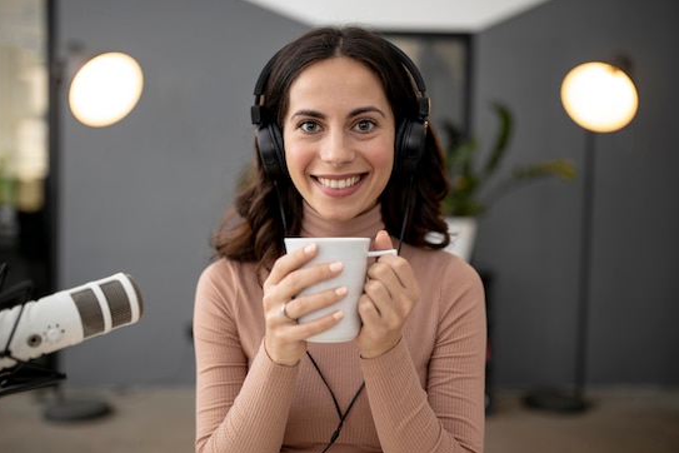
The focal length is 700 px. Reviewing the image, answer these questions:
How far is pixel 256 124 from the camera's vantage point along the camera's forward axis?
3.82ft

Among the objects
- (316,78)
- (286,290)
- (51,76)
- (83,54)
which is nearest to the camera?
(286,290)

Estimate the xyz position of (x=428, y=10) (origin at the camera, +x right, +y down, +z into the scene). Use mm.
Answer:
(509, -1239, 4082)

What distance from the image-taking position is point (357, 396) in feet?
3.74

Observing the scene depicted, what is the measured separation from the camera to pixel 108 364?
13.4ft

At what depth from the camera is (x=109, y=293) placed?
0.67m

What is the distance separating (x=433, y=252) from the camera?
50.2 inches

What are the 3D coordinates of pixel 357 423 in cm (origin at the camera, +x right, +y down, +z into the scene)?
(3, 32, 114)

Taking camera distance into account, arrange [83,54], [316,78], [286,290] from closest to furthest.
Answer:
[286,290]
[316,78]
[83,54]

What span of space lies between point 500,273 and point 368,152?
3217mm

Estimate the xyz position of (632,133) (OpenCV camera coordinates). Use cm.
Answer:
(170, -54, 415)

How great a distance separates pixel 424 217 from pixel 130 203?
121 inches

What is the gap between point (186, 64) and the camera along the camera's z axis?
13.2ft

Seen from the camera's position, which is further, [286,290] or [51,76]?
[51,76]

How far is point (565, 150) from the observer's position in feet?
13.4

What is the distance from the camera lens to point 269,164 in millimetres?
1163

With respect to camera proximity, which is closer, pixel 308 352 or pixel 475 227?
pixel 308 352

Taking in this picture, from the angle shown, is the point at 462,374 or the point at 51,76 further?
the point at 51,76

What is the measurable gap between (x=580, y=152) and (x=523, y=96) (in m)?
0.46

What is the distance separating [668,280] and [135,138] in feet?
10.6

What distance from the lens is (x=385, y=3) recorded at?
4057 millimetres

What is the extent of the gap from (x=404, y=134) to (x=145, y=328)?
3.26m

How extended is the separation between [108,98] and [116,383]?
2.22 meters
